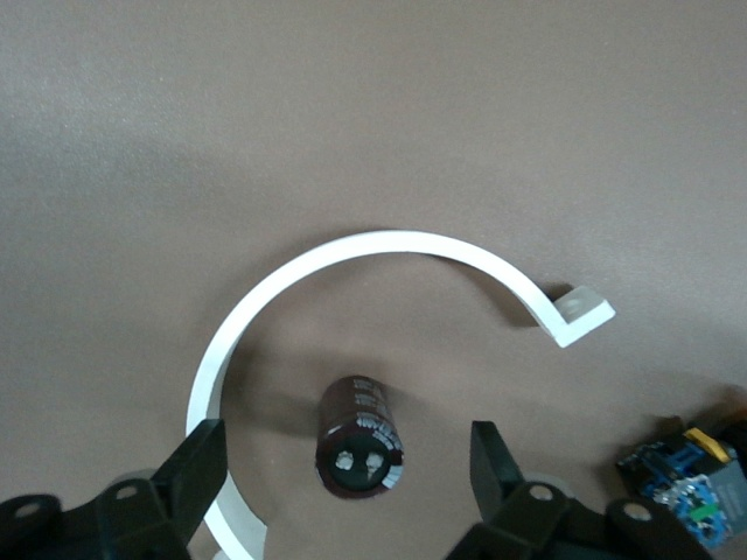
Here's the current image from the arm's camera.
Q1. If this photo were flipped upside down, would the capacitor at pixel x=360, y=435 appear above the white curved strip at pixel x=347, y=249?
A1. yes

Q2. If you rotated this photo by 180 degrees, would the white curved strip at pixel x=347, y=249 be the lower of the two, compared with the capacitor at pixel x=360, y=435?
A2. yes

